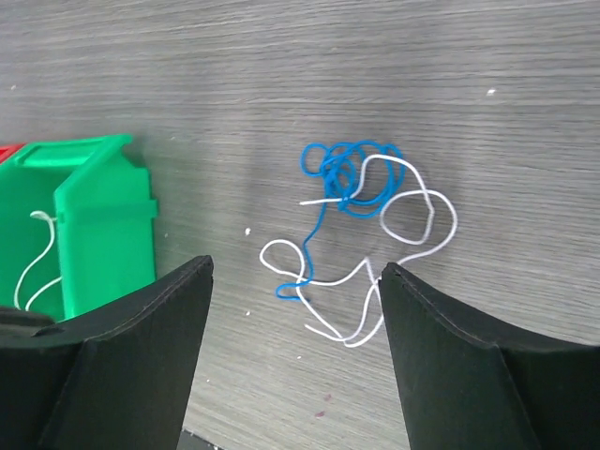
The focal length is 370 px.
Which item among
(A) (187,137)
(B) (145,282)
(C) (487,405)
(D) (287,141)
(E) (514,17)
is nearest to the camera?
(C) (487,405)

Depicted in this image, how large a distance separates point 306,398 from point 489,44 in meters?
0.25

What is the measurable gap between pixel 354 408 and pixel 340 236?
0.383 ft

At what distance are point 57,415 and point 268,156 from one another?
20.4cm

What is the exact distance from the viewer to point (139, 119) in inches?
11.62

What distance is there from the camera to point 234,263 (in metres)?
0.27

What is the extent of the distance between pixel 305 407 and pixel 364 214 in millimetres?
148

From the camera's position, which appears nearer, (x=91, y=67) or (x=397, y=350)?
(x=397, y=350)

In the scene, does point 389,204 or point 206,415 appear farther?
point 206,415

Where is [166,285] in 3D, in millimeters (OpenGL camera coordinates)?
(-41, -18, -112)

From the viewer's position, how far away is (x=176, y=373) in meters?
0.11

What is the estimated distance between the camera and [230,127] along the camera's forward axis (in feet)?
0.85

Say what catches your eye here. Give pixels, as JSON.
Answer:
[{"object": "white wire", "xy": [413, 219]}]

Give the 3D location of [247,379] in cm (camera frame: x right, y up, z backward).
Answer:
(-4.1, -11.9, -28.1)

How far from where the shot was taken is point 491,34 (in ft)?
0.60

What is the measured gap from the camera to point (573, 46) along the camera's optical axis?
17.0cm

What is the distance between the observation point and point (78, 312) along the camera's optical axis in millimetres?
239

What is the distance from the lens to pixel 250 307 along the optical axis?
0.889 ft
